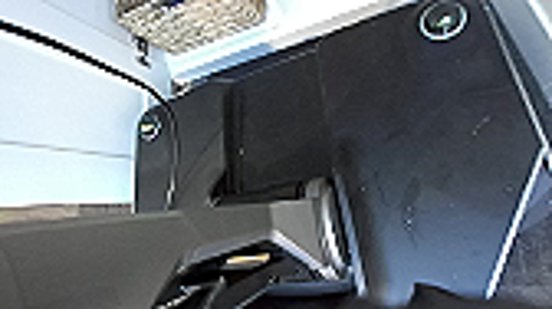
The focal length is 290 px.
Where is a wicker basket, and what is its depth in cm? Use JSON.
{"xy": [182, 24], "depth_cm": 69.6}
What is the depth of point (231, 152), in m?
0.517
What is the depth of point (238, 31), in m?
0.751
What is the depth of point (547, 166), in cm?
31.5
